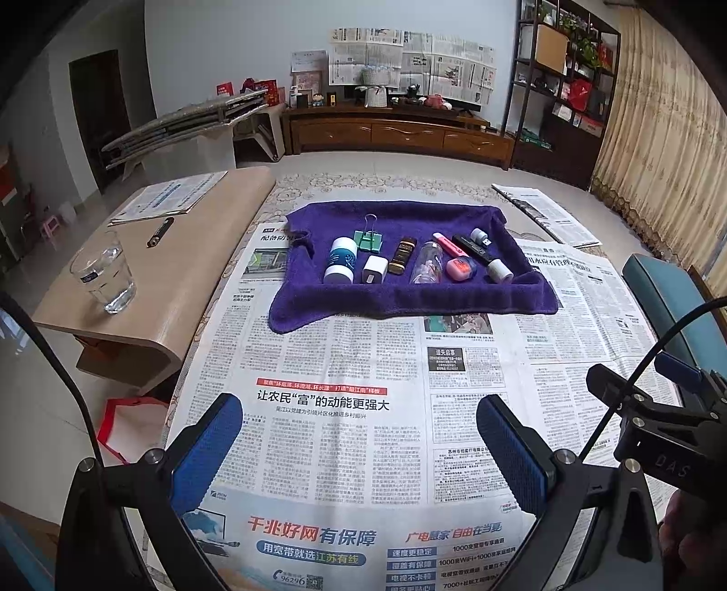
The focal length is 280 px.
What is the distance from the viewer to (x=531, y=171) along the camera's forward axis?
2.05 m

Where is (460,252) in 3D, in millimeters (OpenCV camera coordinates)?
(146, -65, 402)

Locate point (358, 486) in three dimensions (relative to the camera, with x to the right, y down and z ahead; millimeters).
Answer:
(-4, 162, 201)

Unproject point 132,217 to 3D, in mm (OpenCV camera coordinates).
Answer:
(-503, -183, 443)

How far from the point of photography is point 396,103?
1.72 m

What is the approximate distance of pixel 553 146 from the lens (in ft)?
6.24

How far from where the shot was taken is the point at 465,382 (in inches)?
10.75

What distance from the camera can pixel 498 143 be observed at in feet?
6.10

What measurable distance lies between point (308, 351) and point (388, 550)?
0.22 metres

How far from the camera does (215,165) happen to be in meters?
1.29

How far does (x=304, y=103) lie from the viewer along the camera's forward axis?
1752mm

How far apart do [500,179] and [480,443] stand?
6.915 ft

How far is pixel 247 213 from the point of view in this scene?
1.547 feet

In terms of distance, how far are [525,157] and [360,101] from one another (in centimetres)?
146.5

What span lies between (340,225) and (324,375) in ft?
0.87

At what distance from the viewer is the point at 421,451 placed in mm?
223

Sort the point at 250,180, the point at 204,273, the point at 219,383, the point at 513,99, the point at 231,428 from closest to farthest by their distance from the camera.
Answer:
the point at 231,428 < the point at 219,383 < the point at 204,273 < the point at 250,180 < the point at 513,99

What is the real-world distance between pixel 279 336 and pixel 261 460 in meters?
0.14

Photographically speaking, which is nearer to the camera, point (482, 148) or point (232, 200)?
point (232, 200)

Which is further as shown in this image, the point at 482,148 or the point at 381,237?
the point at 482,148

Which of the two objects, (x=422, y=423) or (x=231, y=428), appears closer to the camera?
(x=231, y=428)

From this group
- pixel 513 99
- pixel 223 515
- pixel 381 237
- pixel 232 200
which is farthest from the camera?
pixel 513 99

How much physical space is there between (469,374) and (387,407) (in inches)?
3.81
